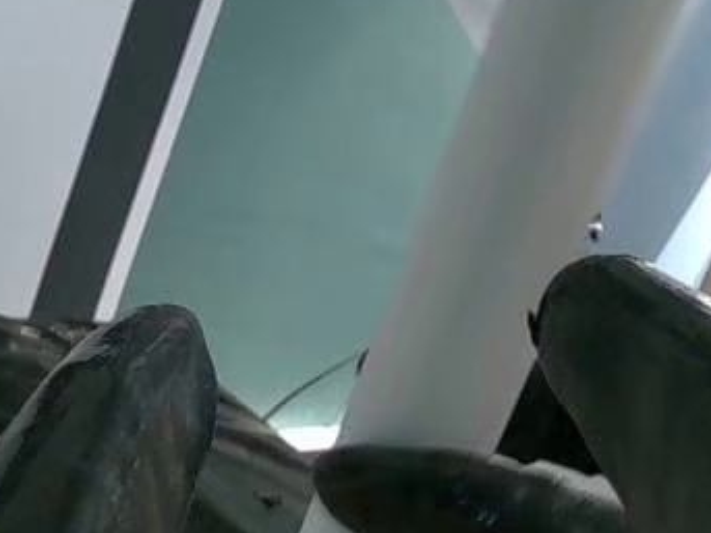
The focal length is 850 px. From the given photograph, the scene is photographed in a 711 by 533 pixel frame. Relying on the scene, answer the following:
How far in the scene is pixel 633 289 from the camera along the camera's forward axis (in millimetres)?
90

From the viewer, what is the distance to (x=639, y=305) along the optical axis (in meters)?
0.087

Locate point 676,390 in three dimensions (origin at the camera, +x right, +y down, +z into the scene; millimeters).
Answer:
(28, 11, 76)

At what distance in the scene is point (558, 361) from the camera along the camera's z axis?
10.4 centimetres

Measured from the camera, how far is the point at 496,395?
148 millimetres

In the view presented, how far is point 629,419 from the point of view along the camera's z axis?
0.277ft

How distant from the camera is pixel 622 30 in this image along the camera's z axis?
0.422 feet

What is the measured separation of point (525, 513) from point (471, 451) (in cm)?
1.3

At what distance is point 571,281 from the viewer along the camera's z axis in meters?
0.103

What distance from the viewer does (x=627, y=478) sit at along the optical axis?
8.5 centimetres

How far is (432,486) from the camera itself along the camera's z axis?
0.481 feet

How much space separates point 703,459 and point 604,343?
0.022m

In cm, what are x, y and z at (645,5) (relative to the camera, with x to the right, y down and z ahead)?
(4.3, -3.9, 12.8)

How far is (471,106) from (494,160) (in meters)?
0.011

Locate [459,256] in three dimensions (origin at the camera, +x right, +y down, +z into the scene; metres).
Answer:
(0.017, -0.002, 0.142)
